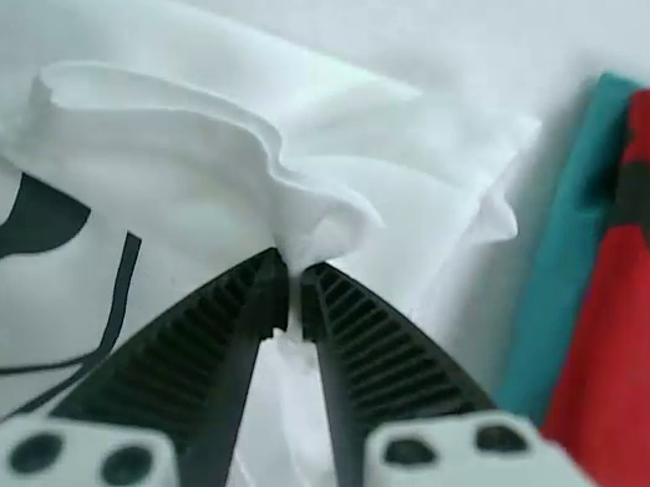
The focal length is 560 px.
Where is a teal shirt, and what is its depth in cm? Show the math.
Pixel: (554, 288)
Endpoints: (542, 239), (596, 256)
Size in pixels = √((596 − 542)² + (256 − 239)²) = 57 px
Actual size ≈ 1.7 cm
Distance from the camera = focal length × actual size / size in pixels = 560 × 1.7 / 57 = 16.7 cm
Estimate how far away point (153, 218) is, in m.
0.16
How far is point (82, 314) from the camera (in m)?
0.17
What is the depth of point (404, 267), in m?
0.17
